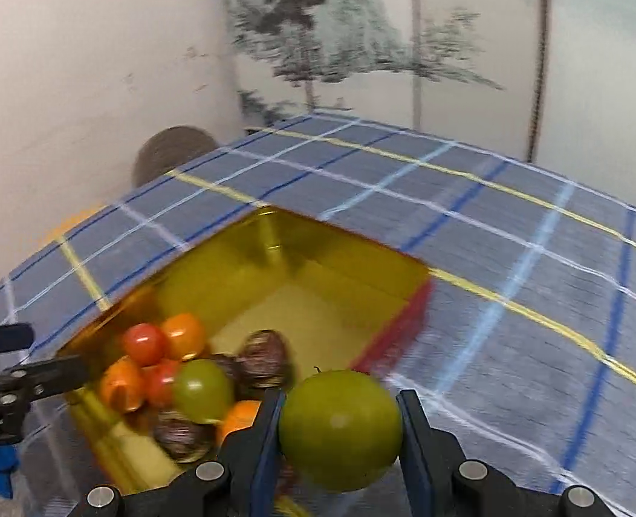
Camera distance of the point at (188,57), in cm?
154.1cm
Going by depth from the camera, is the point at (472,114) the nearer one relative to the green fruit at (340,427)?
No
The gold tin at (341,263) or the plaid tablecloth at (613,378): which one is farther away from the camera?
The gold tin
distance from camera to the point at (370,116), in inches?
50.9in
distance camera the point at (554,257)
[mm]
319mm
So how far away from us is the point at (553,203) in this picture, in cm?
40.5cm
